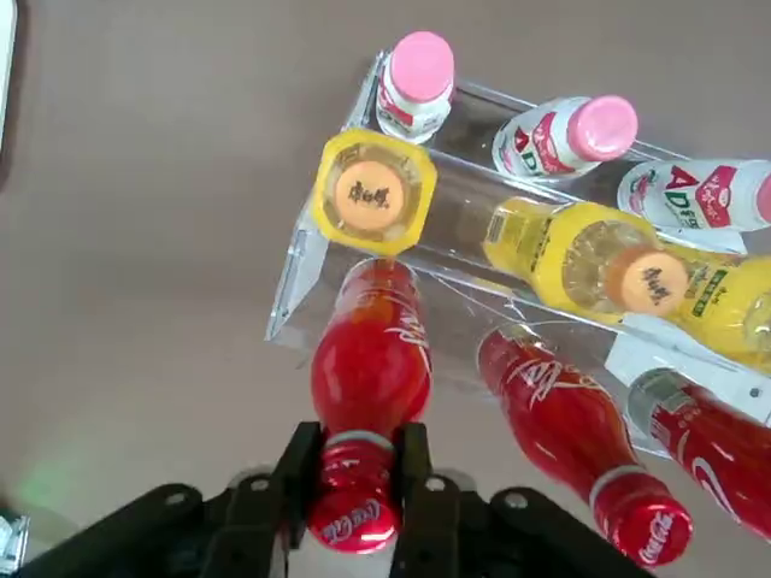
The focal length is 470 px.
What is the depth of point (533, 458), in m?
0.226
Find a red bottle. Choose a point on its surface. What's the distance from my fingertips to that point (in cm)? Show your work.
Where the fingertips would meet: at (362, 447), depth ≈ 15.6 cm
Red bottle: at (566, 422), depth ≈ 20.7 cm
Ahead = object depth − fingertip depth = 20.7 − 15.6 = 5.1 cm
Right of the fingertips ≈ 8.8 cm
Down from the fingertips ≈ 0.6 cm
Distance = √(ahead² + right² + down²) = √(5.1² + 8.8² + 0.6²) = 10.2 cm
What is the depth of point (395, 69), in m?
0.288
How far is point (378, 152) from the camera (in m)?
0.224
